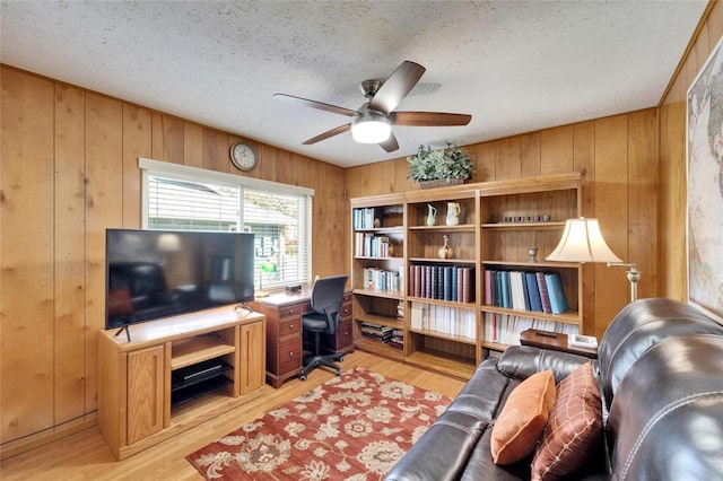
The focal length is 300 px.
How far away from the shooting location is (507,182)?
106 inches

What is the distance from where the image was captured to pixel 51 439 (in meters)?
2.03

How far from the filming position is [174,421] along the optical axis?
2154 millimetres

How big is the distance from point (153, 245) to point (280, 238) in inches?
59.6

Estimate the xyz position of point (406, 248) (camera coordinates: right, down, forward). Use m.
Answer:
(0.49, 0.09, 3.33)

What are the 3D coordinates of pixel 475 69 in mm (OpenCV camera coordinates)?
(701, -1057, 1866)

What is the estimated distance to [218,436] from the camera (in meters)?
2.10

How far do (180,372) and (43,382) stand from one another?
789mm

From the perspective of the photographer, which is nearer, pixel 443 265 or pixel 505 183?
pixel 505 183

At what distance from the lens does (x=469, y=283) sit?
2953 millimetres

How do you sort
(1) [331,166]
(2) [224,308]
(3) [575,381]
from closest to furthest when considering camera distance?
(3) [575,381]
(2) [224,308]
(1) [331,166]

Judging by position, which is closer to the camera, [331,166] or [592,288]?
[592,288]

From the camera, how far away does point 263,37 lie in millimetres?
1594

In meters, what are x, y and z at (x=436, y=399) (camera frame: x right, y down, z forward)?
(0.64, 1.34, 2.56)

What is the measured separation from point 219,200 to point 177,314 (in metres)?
1.18

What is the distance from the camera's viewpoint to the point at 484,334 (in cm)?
296

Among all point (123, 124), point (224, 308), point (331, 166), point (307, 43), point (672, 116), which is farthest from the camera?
point (331, 166)

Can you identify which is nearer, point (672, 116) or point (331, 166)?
point (672, 116)

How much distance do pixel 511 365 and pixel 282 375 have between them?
1.95 m

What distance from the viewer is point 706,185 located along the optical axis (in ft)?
4.35

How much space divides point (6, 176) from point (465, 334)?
3722 mm

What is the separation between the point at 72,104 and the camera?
2115mm

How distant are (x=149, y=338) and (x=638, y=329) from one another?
2.67 meters
